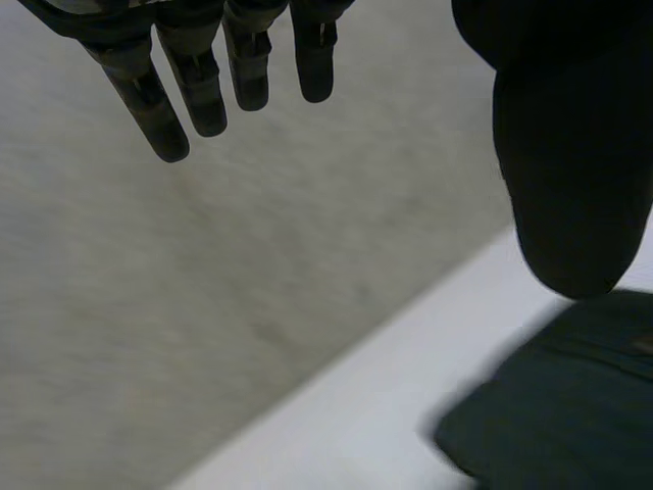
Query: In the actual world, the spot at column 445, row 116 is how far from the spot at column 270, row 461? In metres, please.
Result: 0.658 metres
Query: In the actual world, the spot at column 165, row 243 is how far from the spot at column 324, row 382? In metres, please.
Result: 0.299 metres
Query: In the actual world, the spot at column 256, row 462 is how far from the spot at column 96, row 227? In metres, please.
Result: 0.380 metres
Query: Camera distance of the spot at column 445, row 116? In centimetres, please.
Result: 76.4 centimetres
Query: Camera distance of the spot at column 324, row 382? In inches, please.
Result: 22.6 inches
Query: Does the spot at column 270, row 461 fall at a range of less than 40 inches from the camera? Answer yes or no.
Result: yes
